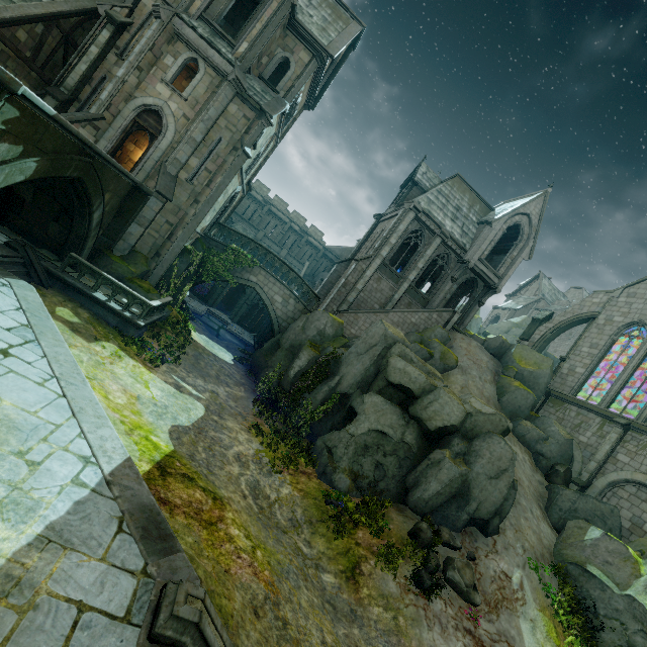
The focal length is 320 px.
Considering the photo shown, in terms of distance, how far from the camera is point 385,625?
928cm

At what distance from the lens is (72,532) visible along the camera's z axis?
474 centimetres

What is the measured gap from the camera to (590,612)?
12.4m

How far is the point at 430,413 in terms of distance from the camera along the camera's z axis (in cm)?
1515

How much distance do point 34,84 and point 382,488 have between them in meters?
26.6

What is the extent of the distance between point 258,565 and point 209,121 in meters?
19.5

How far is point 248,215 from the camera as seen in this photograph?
139ft

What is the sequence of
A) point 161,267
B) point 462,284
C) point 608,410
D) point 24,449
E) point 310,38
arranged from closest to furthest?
point 24,449 < point 161,267 < point 310,38 < point 608,410 < point 462,284

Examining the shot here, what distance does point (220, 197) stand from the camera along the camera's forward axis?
19.5m

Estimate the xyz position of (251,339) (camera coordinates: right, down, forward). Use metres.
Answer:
(-8.25, 1.79, 36.94)

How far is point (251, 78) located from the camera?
18469 mm

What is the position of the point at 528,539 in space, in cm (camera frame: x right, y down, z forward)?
(875, 923, 1383)

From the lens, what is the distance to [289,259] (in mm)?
41125

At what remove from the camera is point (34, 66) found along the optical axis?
631 inches

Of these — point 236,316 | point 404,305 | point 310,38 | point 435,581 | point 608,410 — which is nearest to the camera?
point 435,581

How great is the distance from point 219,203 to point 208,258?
3.68m

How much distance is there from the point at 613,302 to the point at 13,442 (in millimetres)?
33840

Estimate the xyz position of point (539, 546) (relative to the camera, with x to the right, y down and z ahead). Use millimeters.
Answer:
(9268, 9572, 13891)

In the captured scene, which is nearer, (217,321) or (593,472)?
(593,472)

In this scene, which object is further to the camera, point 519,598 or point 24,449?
point 519,598

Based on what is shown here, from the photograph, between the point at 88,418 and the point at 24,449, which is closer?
the point at 24,449

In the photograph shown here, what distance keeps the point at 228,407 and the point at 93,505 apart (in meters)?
10.8

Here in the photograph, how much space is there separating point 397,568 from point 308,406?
29.9 feet
